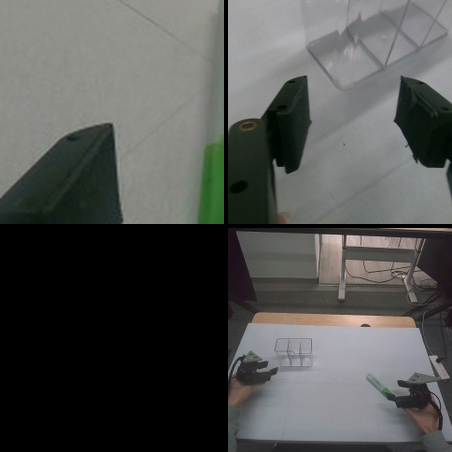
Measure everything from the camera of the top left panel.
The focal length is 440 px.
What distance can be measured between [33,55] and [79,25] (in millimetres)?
24

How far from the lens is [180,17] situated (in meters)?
0.190

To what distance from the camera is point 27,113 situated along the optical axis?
0.181 meters

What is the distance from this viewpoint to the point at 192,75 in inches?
6.66

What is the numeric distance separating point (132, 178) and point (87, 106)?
38 mm

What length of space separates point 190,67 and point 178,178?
1.92 inches

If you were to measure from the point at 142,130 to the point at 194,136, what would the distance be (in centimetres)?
2.0

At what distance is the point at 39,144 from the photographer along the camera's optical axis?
0.560 feet

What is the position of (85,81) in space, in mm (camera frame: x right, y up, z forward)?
(-9, 12, 183)

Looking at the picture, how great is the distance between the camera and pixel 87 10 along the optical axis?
20.9 cm

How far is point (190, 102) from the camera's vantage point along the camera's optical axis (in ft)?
0.532

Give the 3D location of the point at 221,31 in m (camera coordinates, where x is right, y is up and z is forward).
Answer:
(0.041, 0.031, 0.163)

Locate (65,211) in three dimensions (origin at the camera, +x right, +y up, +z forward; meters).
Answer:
(-0.007, -0.016, 0.076)

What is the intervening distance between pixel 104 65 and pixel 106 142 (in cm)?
9.4

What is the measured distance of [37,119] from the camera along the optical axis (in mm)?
178

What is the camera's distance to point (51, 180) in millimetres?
79

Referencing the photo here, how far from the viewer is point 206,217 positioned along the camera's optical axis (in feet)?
0.393
